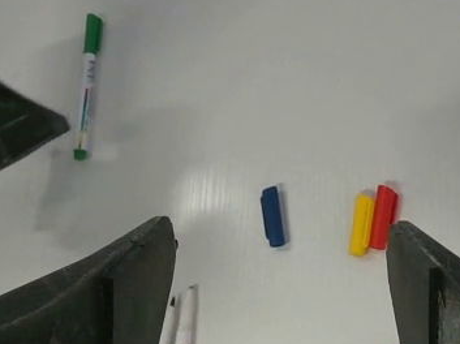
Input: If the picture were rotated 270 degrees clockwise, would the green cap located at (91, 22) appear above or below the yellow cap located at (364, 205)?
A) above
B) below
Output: B
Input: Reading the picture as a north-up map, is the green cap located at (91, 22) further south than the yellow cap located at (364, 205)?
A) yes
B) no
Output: B
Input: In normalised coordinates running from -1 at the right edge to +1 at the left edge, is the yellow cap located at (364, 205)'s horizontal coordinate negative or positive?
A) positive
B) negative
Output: B
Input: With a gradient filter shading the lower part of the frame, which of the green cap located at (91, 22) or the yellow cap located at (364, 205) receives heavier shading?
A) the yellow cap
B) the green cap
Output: A
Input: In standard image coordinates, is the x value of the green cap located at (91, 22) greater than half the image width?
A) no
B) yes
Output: A
